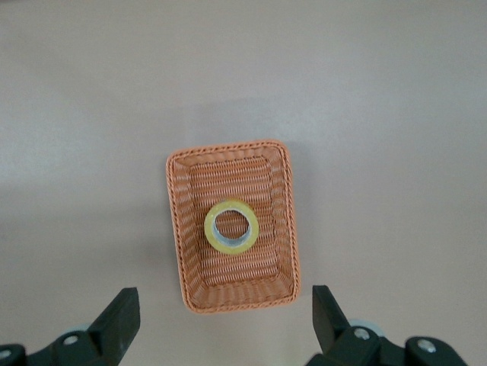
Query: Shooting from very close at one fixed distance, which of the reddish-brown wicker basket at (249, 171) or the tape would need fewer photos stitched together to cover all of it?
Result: the tape
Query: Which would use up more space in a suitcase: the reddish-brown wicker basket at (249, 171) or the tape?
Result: the reddish-brown wicker basket
